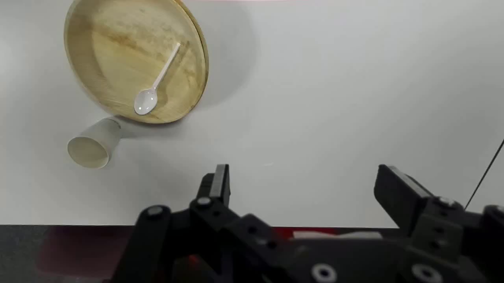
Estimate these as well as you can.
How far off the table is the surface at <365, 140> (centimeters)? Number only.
0
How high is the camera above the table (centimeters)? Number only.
52
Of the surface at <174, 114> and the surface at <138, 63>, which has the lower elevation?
surface at <138, 63>
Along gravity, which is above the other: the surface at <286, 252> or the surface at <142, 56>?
surface at <286, 252>
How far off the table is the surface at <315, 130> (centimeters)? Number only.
0
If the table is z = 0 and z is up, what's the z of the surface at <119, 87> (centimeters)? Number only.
2
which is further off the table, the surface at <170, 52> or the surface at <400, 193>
surface at <400, 193>
